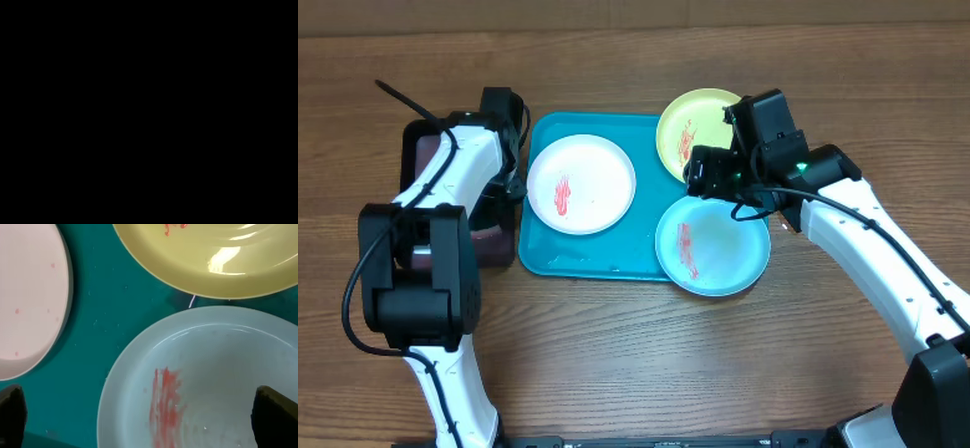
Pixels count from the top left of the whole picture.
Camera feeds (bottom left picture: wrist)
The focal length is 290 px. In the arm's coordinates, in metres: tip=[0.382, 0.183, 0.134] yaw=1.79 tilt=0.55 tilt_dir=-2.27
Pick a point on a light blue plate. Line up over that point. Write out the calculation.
Light blue plate: at (239, 395)
Spot straight below the gripper: (199, 342)
Offset right in the image ≈ 0.028 m
Offset up in the image ≈ -0.036 m
Image right, in the arm's axes = (cos(yaw), sin(yaw)) = (cos(1.79), sin(1.79)) = (-0.217, 0.976)
Image up, in the arm's axes = (-sin(yaw), cos(yaw)) = (-0.976, -0.217)
Move = offset right × image right + offset up × image up = 0.028 × (-0.217, 0.976) + (-0.036) × (-0.976, -0.217) = (0.029, 0.035) m
Goal = tip + move = (0.382, 0.183) + (0.029, 0.035) = (0.411, 0.218) m
Length of the move = √(0.029² + 0.035²) = 0.045 m
Lined up before moving (within 0.02 m)? 0.045 ≥ 0.02, so no
